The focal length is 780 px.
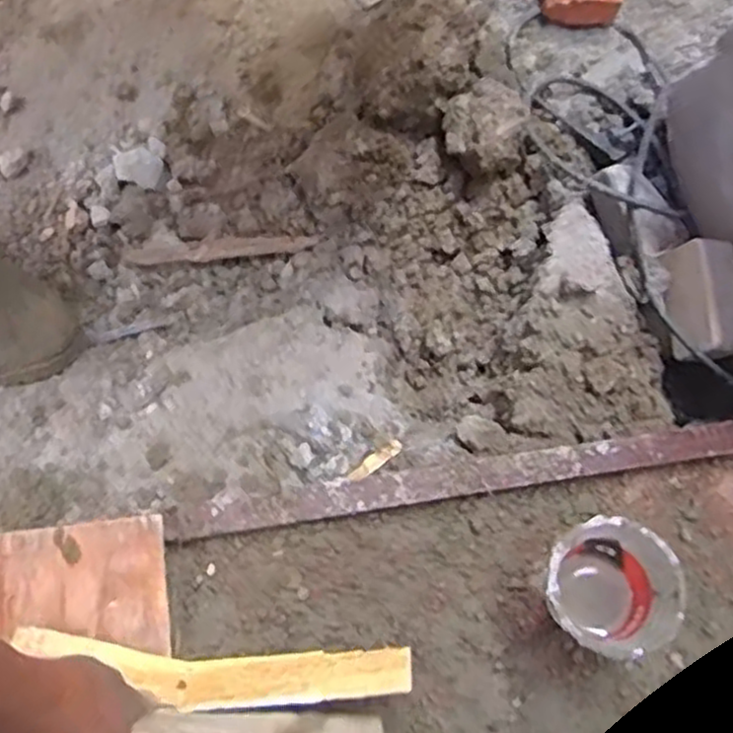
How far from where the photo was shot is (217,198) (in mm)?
831

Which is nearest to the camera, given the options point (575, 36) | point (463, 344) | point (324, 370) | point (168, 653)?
point (168, 653)

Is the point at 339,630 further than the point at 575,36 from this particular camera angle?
No

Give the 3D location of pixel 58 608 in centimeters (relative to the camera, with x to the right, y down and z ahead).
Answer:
(-23.6, 18.5, 59.3)

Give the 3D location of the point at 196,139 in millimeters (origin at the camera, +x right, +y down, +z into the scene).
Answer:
(-186, -249, 847)

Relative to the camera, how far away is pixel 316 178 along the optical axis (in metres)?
0.793

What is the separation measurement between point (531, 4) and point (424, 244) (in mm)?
317

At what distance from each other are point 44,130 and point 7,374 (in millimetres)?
293

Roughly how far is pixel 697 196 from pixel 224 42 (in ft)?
1.763

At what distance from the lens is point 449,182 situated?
0.813 meters

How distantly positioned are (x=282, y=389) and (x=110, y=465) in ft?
0.542

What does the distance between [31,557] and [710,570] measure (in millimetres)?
552

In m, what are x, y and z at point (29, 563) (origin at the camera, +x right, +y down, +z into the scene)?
(-0.262, 0.153, 0.601)

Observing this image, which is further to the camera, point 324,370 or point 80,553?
point 324,370

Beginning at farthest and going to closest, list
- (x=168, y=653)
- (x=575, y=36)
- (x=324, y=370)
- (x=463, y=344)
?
(x=575, y=36) > (x=463, y=344) > (x=324, y=370) > (x=168, y=653)

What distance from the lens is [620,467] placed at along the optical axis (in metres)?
0.659

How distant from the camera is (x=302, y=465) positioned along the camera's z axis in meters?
0.701

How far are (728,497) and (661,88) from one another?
441 millimetres

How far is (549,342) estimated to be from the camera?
70.1 centimetres

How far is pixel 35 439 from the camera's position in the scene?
2.274ft

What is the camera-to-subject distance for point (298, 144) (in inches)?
32.94

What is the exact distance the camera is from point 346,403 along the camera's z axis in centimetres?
71.5
